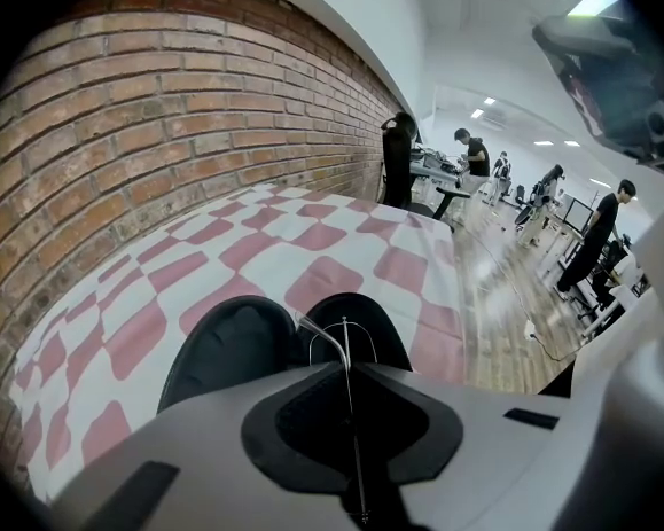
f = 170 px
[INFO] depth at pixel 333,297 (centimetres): 13.6
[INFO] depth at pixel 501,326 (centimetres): 90.8
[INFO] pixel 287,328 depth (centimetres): 12.9
